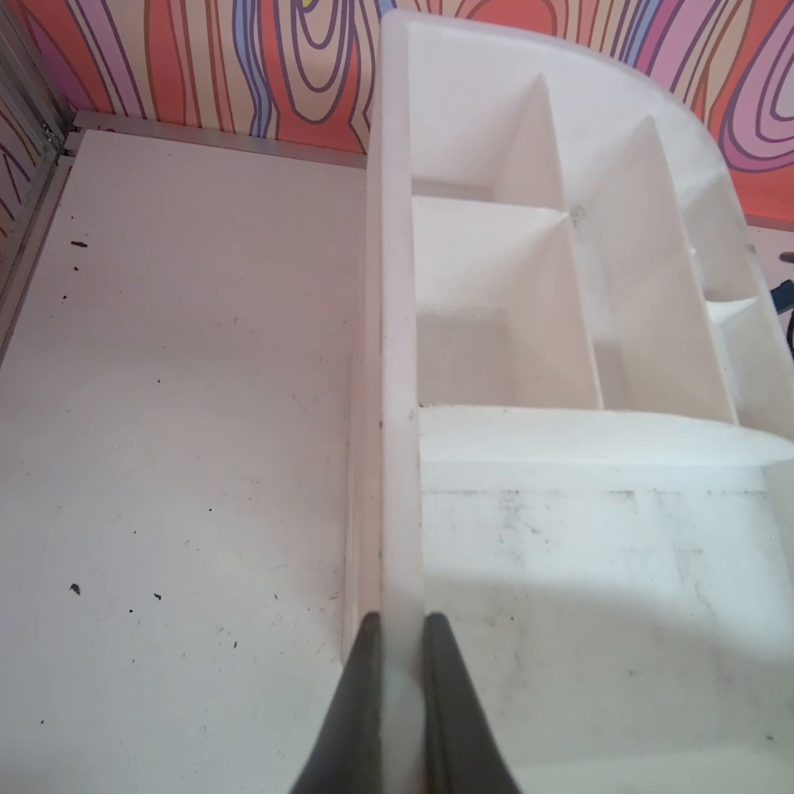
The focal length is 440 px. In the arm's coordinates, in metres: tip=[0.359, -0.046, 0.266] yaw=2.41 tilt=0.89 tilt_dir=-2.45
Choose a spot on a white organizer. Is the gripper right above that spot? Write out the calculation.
White organizer: at (595, 497)
Where the gripper would land: (402, 640)
Error right in the image ≈ 0.082 m
Error up in the image ≈ 0.039 m
Image right, in the arm's axes = (cos(yaw), sin(yaw)) = (cos(2.41), sin(2.41)) = (-0.744, 0.668)
Image up, in the arm's axes = (-sin(yaw), cos(yaw)) = (-0.668, -0.744)
Move = error right × image right + error up × image up = 0.082 × (-0.744, 0.668) + 0.039 × (-0.668, -0.744) = (-0.087, 0.026) m
Target = tip + move = (0.359, -0.046) + (-0.087, 0.026) = (0.272, -0.020) m
Length of the move = √((-0.087)² + 0.026²) = 0.091 m
Lined up (within 0.02 m)? 0.091 ≥ 0.02, so no
